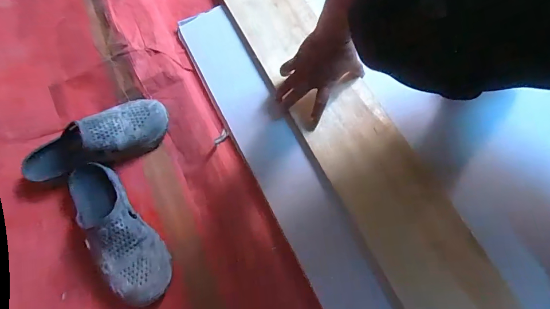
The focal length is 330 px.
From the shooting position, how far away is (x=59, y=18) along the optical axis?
0.72m

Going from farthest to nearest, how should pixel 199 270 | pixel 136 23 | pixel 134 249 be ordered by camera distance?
pixel 136 23, pixel 199 270, pixel 134 249

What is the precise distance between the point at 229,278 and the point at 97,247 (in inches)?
8.43

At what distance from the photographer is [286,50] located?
25.49 inches

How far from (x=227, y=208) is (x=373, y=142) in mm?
288

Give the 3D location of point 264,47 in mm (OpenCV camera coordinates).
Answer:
(-21, -213, 658)

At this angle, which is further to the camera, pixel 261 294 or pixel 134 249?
pixel 261 294

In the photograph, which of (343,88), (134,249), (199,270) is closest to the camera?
(134,249)

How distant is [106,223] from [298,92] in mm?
379

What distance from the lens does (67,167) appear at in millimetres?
569

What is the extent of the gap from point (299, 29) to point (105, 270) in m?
0.56

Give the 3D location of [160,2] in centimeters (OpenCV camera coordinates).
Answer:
(-25.0, -33.0, 71.5)

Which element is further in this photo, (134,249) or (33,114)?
(33,114)

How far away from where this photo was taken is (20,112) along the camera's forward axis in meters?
0.65

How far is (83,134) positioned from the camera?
54.5 cm

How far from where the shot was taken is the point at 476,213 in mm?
565

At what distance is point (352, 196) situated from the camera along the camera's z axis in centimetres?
58.7

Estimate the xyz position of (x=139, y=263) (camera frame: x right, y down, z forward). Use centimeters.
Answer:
(-20.3, 16.3, 49.3)

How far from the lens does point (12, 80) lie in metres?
0.67

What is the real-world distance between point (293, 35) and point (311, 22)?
0.166ft

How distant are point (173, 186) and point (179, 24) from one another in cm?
35.7

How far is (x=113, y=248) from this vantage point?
49.3 cm

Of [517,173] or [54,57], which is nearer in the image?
[517,173]
